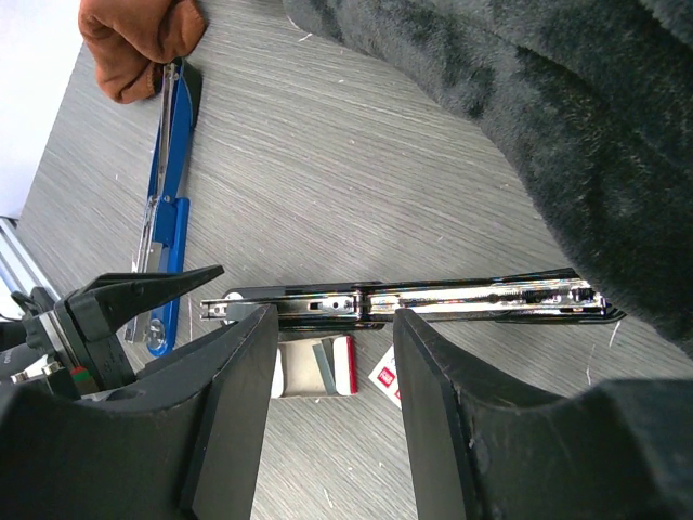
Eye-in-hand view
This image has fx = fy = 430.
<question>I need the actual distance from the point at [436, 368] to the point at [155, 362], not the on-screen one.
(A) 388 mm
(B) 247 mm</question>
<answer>(B) 247 mm</answer>
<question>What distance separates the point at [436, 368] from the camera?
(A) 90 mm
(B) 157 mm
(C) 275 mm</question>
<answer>(A) 90 mm</answer>
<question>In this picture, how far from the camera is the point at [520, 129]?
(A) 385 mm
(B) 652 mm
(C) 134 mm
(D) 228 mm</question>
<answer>(C) 134 mm</answer>
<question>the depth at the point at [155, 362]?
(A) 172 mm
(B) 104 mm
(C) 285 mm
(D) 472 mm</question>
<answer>(C) 285 mm</answer>
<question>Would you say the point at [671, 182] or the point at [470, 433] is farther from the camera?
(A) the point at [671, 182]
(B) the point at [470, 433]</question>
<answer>(A) the point at [671, 182]</answer>
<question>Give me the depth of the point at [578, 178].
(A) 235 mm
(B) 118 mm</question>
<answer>(B) 118 mm</answer>
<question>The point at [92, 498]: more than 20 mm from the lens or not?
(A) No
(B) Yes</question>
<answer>(B) Yes</answer>
